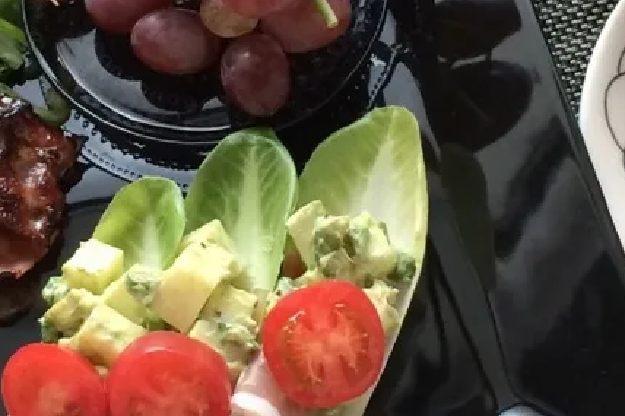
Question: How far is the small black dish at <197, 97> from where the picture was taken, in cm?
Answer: Roughly 52.5 cm from the viewpoint.

